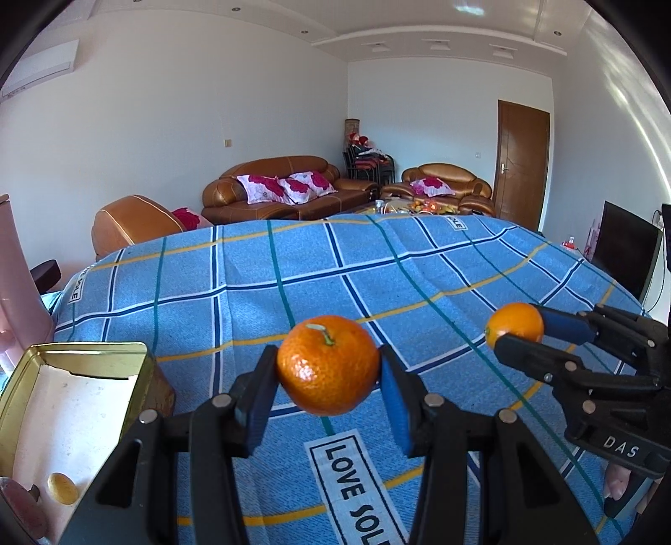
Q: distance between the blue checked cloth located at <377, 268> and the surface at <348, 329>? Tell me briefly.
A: 0.23 m
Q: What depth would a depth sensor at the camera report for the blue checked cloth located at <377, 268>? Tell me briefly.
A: About 0.32 m from the camera.
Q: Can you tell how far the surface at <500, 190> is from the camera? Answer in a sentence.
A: It's about 3.16 m away.
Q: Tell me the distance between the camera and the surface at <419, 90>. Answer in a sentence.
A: The camera is 3.02 m from the surface at <419, 90>.
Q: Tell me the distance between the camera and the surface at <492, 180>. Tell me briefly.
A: 3.13 m or so.
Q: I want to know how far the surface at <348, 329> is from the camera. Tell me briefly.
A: Estimated at 0.11 m.
